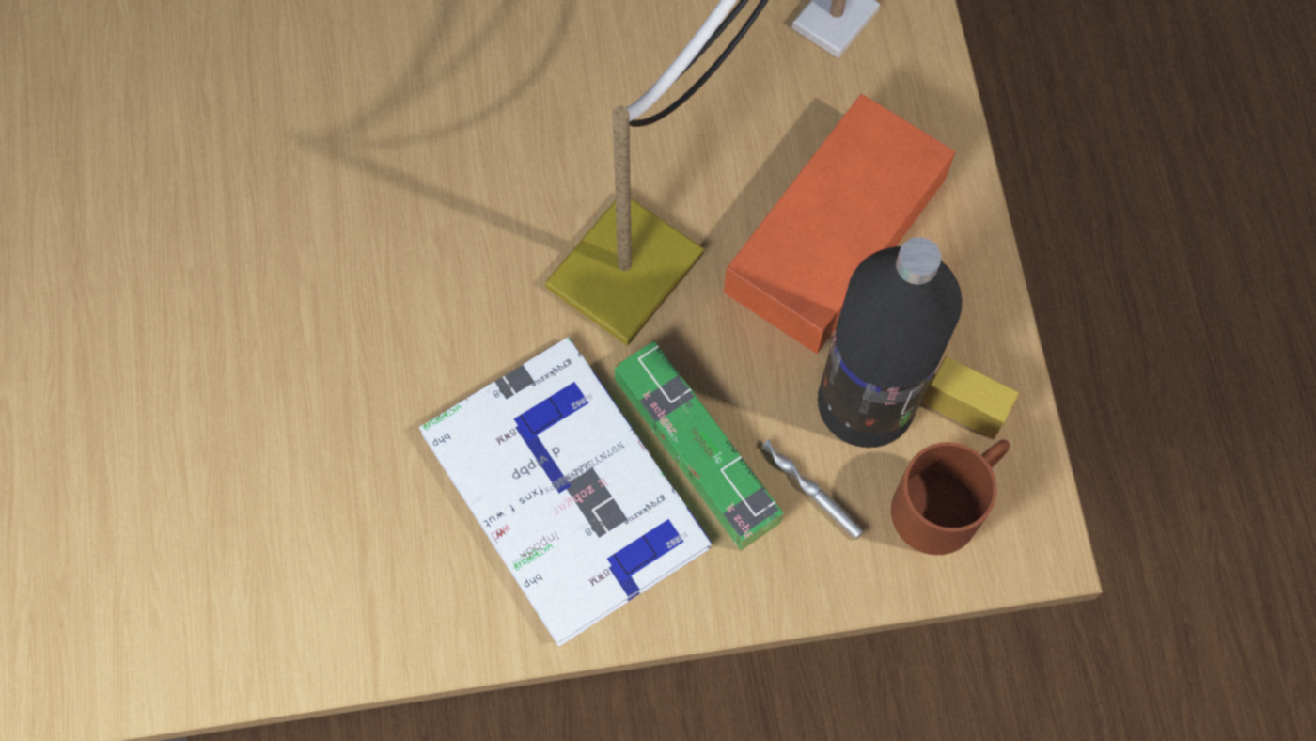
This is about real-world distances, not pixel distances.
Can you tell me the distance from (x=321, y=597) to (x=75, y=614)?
0.678 feet

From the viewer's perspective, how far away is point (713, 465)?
4.767ft

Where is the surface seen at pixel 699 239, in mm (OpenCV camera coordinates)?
(38, -121, 1566)

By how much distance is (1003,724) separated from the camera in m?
2.170

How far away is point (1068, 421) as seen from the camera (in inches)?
91.06

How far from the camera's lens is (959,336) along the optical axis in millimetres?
1535

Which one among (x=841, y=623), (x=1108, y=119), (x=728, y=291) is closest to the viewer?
(x=841, y=623)

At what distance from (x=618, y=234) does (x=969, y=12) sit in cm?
124.8

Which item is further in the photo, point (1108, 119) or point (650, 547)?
point (1108, 119)

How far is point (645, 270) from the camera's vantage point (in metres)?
1.538

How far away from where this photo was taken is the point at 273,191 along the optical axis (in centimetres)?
158.0

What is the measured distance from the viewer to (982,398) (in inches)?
57.56

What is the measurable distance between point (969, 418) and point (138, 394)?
0.733 meters

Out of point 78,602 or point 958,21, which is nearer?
point 78,602

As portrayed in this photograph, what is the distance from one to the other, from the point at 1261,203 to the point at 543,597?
1448mm

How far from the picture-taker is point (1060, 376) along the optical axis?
2336 mm

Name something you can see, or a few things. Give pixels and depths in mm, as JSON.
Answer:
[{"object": "bottle", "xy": [888, 342], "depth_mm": 1275}, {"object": "box", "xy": [697, 445], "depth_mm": 1459}]

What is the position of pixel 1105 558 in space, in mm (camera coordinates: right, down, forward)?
(591, 247, 2247)
